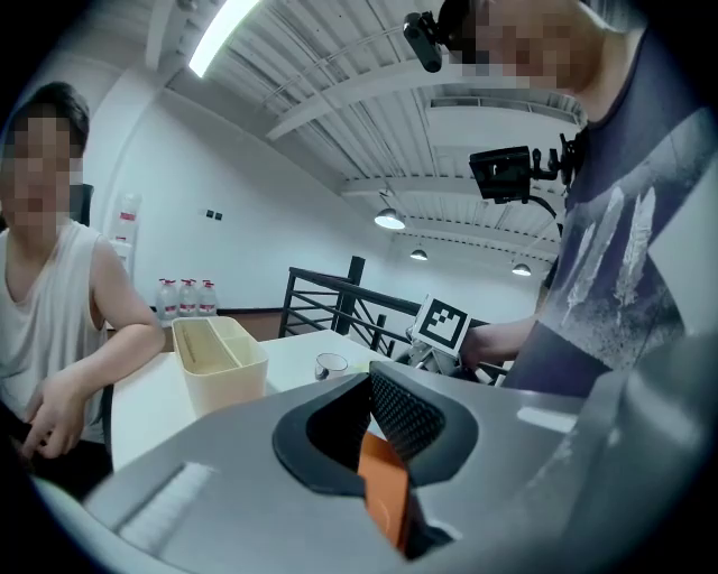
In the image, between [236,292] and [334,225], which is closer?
[236,292]

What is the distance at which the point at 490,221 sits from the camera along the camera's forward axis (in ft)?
10.420

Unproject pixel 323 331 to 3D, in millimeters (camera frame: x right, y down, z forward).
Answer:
(-186, 232, 813)

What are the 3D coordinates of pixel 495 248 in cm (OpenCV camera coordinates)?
(365.3, -99.0, 387.4)

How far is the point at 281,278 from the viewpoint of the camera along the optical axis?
2668mm

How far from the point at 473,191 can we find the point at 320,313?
3.206 m

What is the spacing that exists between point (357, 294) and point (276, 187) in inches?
88.45

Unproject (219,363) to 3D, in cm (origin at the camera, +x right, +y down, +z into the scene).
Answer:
(-32.3, 18.1, 30.0)

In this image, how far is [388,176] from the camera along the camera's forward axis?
276.6 cm

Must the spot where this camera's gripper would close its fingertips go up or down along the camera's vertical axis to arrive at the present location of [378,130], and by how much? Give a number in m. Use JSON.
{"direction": "up", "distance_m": 2.050}

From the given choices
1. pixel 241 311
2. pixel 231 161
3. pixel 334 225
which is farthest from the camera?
pixel 334 225

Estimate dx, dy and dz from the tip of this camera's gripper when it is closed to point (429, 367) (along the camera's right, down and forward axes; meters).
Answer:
(0.086, 0.061, 0.103)

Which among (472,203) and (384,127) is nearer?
(384,127)

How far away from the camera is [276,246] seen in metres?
2.470

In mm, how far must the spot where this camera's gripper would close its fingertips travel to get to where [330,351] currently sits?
573

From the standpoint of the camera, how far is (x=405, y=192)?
2.652 metres

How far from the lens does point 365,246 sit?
4.248 metres

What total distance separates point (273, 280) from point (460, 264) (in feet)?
14.777

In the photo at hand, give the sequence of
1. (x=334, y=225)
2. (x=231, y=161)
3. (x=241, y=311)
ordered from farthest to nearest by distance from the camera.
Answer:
1. (x=334, y=225)
2. (x=241, y=311)
3. (x=231, y=161)

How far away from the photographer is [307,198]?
267.8cm

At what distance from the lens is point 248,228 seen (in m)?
2.062

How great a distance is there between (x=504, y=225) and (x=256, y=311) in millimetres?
5296

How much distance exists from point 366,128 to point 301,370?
259.9cm

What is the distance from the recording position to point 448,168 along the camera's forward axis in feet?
6.930

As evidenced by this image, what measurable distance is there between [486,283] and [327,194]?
4421 millimetres

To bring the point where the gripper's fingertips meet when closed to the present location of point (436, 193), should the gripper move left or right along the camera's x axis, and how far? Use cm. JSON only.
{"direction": "right", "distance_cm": 120.7}
